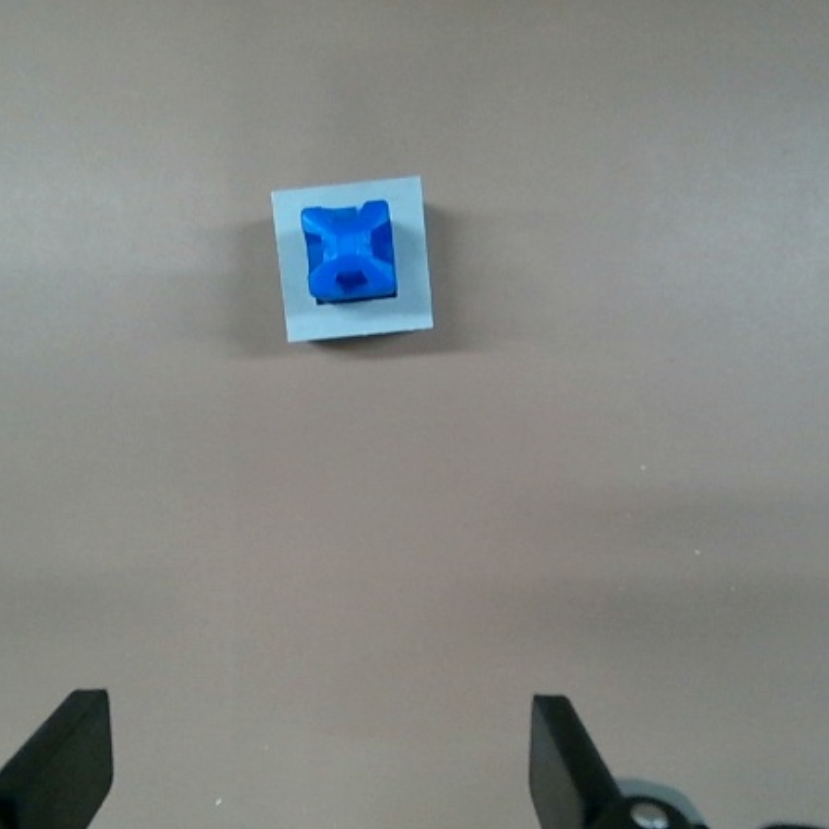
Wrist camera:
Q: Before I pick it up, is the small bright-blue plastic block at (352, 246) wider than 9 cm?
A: No.
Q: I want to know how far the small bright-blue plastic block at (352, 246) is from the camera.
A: 40.4 cm.
